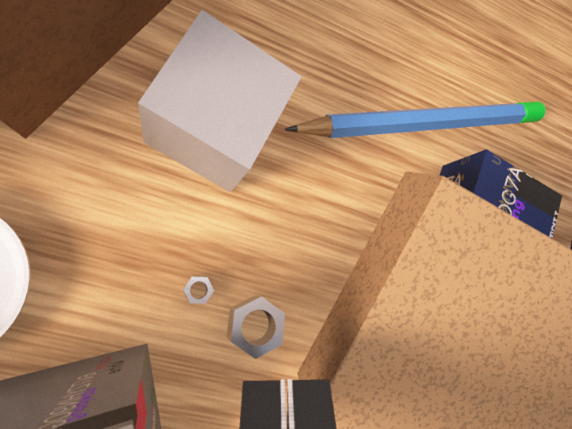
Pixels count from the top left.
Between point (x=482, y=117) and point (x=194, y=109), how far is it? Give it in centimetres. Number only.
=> 14.3
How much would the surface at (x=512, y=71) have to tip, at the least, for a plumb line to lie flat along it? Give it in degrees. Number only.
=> 90
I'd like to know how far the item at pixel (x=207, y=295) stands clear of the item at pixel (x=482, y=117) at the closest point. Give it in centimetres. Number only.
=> 6.7
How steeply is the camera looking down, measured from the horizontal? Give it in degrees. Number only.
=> 71
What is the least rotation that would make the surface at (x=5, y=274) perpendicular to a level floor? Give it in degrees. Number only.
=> 90
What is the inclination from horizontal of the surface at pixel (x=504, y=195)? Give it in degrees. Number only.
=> 0
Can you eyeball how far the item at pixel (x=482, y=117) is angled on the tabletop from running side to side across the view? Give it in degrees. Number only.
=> 10
